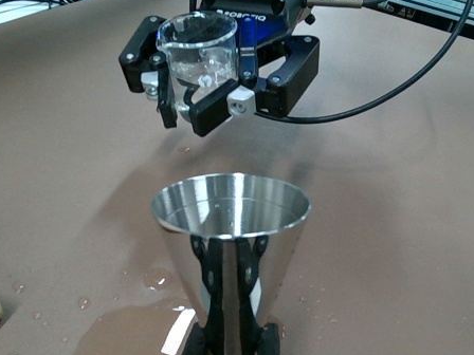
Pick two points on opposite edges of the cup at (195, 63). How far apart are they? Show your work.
Actual span ≈ 4.3 cm
Edge pixels: (170, 71), (236, 51)
Span in pixels = √((236 - 170)² + (71 - 51)²) = 69 px
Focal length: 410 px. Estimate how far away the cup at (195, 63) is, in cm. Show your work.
Depth = focal length × actual span / span in pixels = 410 × 4.3 / 69 = 25.6 cm
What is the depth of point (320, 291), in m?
0.274
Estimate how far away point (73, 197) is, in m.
0.298
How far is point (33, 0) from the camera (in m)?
0.618
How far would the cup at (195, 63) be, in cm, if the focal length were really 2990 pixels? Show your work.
Depth = focal length × actual span / span in pixels = 2990 × 4.3 / 69 = 186.3 cm
